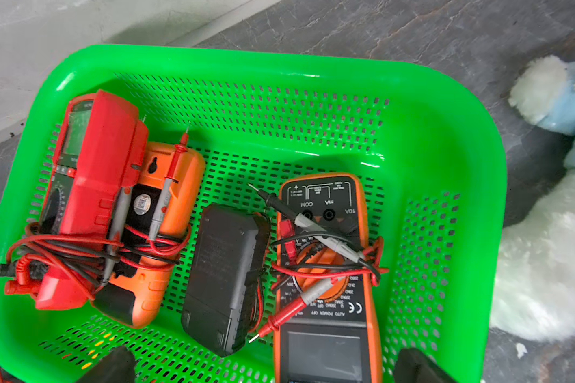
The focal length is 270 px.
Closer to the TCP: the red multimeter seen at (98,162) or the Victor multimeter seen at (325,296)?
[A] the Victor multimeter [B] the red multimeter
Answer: [A]
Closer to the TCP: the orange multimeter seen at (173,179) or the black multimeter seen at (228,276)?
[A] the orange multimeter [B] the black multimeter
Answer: [B]
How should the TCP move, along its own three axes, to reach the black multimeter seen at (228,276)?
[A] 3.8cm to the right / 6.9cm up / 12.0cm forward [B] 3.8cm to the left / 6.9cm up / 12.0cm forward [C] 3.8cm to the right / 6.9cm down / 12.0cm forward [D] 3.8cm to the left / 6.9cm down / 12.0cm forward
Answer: [D]
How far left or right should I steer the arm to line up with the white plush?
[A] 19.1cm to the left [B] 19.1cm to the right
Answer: [B]
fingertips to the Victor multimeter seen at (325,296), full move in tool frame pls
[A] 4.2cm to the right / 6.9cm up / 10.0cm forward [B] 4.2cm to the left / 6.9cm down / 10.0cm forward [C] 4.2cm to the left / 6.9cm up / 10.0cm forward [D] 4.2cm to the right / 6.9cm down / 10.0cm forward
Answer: [D]
